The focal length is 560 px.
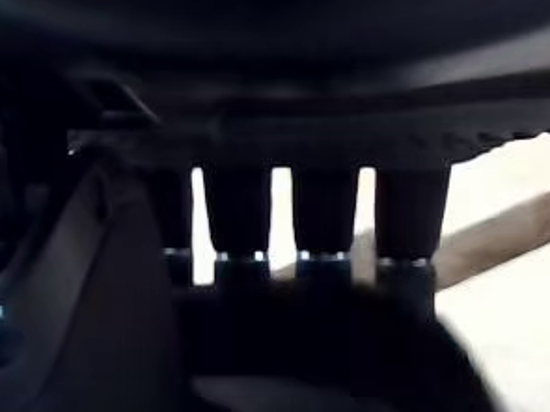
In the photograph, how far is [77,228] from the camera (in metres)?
0.059

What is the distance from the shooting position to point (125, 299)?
66mm

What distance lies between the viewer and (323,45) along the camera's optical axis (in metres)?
0.054

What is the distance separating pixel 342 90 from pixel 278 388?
7.0 centimetres

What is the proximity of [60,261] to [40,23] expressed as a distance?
0.023m

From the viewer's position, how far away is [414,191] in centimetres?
11.6

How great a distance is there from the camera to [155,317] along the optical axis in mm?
71

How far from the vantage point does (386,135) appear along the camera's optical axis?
0.073 m

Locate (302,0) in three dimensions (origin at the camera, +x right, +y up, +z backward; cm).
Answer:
(0.2, 1.8, -5.2)

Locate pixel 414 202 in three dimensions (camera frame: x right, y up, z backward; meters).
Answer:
(0.028, 0.000, -0.118)

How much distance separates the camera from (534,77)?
0.203 feet

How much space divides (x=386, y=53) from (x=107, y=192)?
34 mm

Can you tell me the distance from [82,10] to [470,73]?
0.037m

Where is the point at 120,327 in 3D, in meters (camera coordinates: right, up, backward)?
(-0.018, -0.014, -0.064)

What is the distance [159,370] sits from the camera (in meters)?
0.072

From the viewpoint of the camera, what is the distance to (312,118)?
0.218 ft

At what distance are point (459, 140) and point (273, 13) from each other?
1.37 inches
